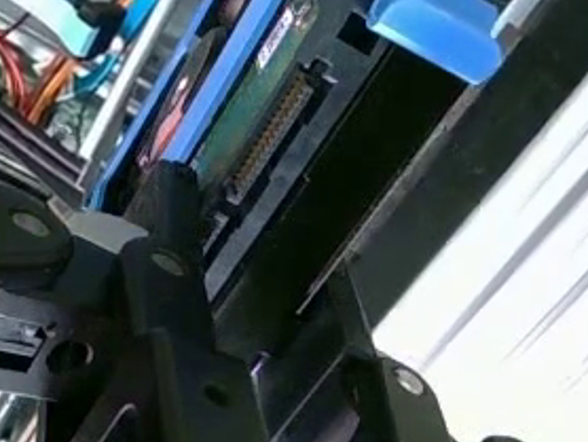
The spot at pixel [318, 231] is at a depth of 13.6 cm.
The camera sees the spot at pixel [476, 404] at a depth of 50.1 cm.
By my estimate, the spot at pixel [331, 208] is 13.5 cm from the camera.
The depth of the spot at pixel [159, 379] is 8.7 cm.
